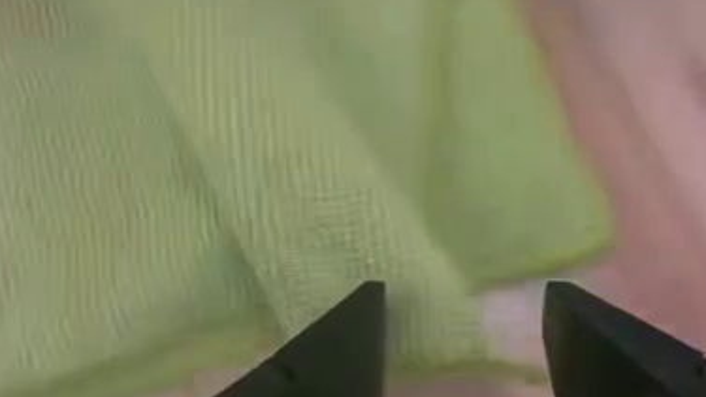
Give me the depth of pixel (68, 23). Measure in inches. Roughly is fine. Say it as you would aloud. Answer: Six inches
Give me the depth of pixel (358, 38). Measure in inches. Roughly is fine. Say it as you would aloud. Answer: Six inches
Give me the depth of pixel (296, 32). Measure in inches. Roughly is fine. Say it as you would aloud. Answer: Six inches
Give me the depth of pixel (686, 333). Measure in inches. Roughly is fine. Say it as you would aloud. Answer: Five inches
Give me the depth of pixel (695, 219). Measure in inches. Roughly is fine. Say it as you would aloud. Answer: Six inches
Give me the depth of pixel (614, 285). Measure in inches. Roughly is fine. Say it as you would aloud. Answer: Six inches
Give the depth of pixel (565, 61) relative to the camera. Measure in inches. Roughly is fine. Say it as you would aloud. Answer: Six inches
